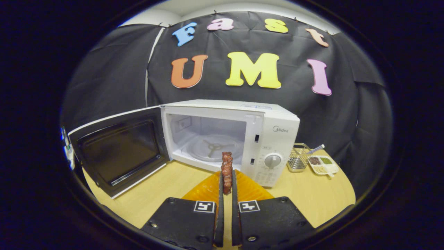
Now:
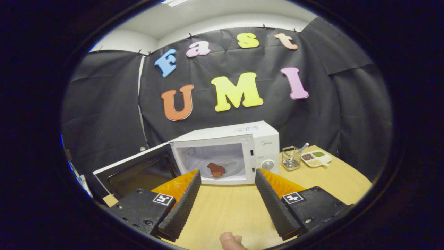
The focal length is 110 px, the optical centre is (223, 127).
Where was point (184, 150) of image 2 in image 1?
[178, 119]
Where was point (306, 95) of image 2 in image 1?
[328, 92]
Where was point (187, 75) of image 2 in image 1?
[203, 46]
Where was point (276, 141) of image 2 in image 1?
[294, 130]
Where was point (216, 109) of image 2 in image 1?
[227, 82]
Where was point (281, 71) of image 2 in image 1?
[308, 61]
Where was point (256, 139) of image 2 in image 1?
[267, 120]
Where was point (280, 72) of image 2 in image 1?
[306, 62]
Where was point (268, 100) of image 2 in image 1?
[287, 86]
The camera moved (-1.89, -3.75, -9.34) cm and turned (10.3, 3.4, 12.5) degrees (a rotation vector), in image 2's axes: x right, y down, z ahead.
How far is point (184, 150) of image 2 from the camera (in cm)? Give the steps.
Match in image 1: (178, 119)
Lens distortion: too large to triangulate
Depth by eye ≈ 49.1 cm
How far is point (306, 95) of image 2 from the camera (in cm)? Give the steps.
Match in image 1: (328, 92)
Lens distortion: too large to triangulate
Depth by eye ≈ 63.6 cm
